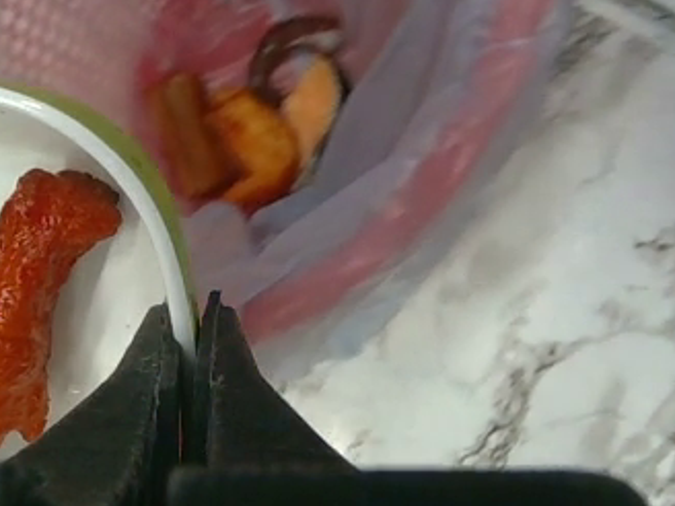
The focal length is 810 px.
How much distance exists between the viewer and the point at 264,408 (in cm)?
9.7

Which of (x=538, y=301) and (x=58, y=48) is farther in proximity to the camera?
(x=538, y=301)

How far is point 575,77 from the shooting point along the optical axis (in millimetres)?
425

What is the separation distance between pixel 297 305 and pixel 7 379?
80 millimetres

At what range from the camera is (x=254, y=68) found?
1.365ft

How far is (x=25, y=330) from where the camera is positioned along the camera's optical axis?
0.157 meters

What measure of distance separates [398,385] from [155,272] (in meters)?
0.295

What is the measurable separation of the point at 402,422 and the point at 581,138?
0.172 metres

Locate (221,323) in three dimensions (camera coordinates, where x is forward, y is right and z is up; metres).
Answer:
(0.133, -0.019, -0.012)

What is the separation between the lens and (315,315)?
0.216m

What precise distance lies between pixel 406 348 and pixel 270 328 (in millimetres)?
230

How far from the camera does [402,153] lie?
0.705 ft

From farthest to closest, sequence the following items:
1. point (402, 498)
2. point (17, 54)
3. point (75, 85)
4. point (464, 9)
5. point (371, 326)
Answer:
point (371, 326) > point (75, 85) > point (17, 54) > point (464, 9) > point (402, 498)

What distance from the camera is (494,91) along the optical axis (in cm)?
20.7

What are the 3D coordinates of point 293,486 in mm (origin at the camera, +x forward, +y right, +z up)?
(34, -2, -10)

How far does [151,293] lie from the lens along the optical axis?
6.22 inches

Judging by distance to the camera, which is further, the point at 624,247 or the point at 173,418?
the point at 624,247

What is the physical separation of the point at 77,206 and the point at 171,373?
0.055m

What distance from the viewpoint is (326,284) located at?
0.213m

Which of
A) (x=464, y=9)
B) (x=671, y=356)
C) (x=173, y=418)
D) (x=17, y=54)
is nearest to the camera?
(x=173, y=418)

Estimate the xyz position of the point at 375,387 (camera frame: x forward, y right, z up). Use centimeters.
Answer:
(43.9, 1.9, -7.1)

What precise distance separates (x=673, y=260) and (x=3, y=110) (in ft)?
1.178

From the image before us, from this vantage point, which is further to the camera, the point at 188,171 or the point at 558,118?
the point at 558,118
